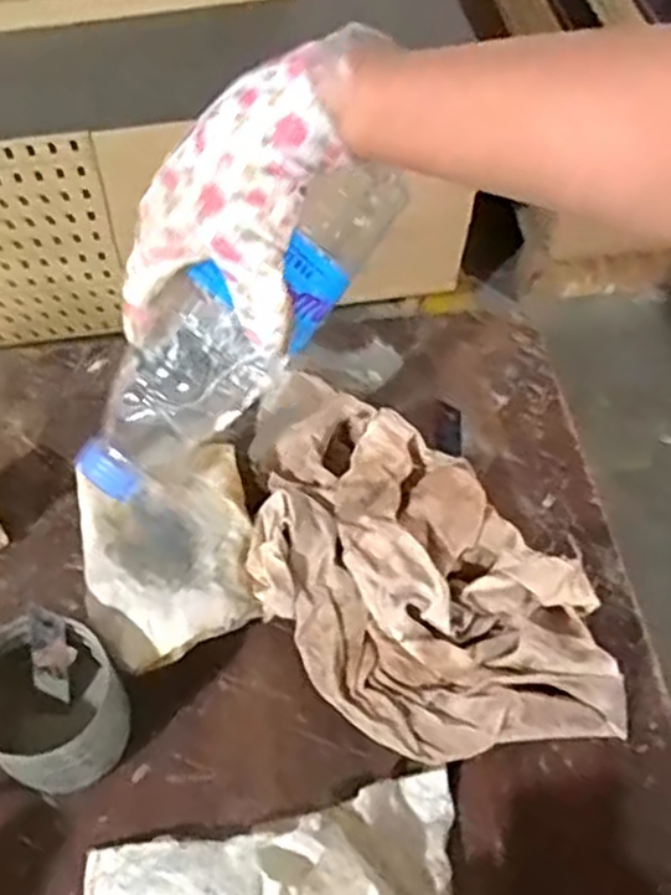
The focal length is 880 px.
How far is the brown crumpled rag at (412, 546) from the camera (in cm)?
50.9
